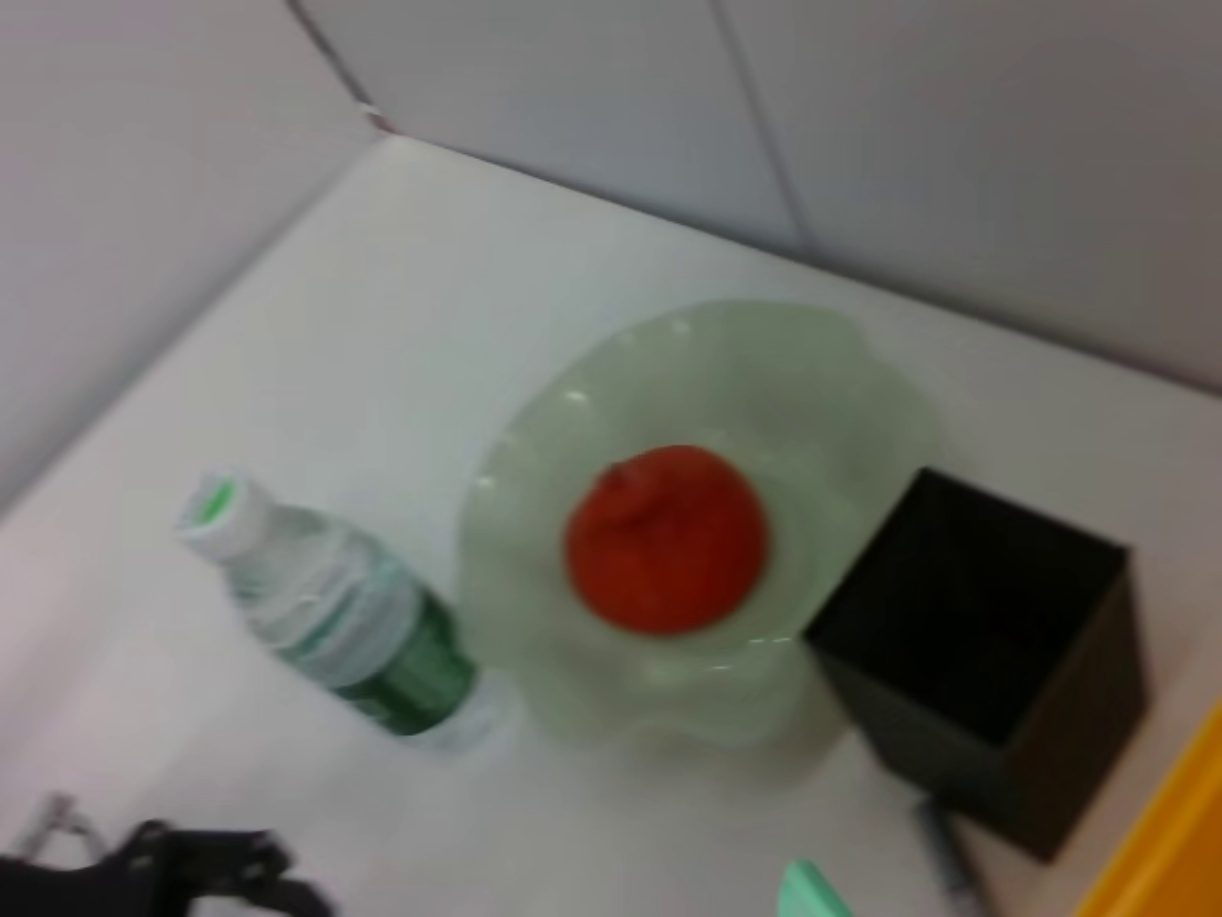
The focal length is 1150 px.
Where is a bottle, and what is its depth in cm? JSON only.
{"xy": [335, 612], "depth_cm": 44.6}
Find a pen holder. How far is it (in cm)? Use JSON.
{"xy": [993, 652], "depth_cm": 44.5}
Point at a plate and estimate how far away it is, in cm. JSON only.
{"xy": [841, 409], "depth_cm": 50.5}
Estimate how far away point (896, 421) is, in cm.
47.5
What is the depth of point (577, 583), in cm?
50.9
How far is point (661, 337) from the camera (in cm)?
55.0
